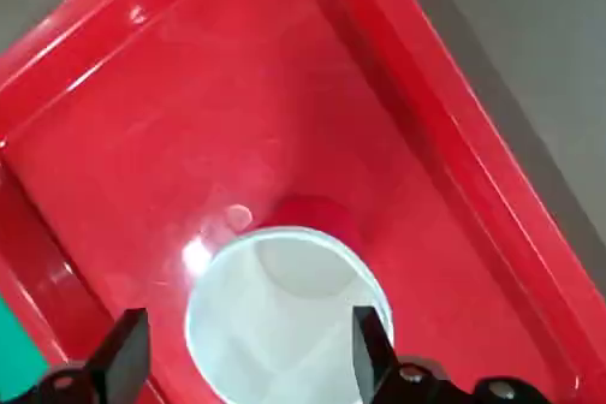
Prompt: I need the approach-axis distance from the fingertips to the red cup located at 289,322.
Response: approx. 62 millimeters

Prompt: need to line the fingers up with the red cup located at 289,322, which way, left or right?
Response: right

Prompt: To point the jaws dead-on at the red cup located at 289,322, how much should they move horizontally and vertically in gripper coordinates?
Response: 13 millimeters to the right, 32 millimeters down

